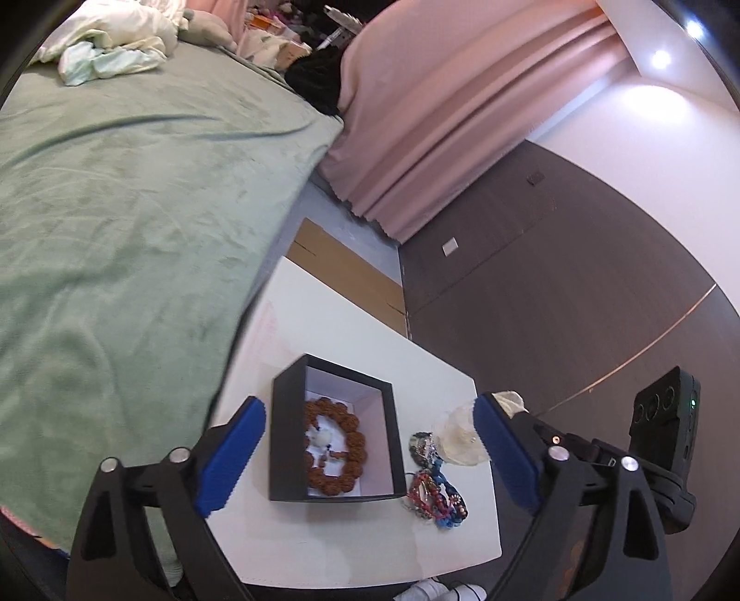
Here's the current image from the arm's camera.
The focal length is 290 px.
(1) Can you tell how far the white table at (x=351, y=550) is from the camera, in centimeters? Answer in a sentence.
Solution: The depth is 19.7 centimeters.
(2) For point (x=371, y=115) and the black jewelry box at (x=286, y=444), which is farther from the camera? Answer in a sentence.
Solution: Point (x=371, y=115) is the farther one.
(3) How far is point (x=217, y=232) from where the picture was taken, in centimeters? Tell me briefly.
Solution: About 30.4 centimeters.
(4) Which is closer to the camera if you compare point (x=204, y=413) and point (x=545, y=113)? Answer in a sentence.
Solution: Point (x=204, y=413) is closest.
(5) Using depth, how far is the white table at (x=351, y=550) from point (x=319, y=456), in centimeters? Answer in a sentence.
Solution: My estimate is 10.1 centimeters.
